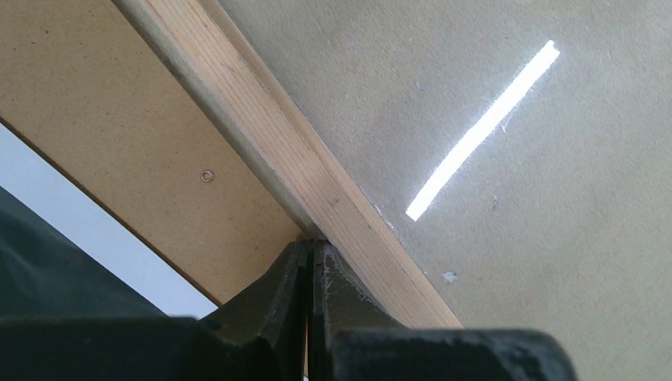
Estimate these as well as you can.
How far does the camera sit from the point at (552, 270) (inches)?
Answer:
I'd estimate 6.8 inches.
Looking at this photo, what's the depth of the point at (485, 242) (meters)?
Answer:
I'd say 0.167 meters.
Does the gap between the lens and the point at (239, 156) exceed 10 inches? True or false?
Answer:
False
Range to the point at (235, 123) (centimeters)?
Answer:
I'd say 12.7 centimeters.
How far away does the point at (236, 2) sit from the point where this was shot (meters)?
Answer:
It's about 0.134 meters away.
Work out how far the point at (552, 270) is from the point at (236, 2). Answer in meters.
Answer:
It's about 0.170 meters.
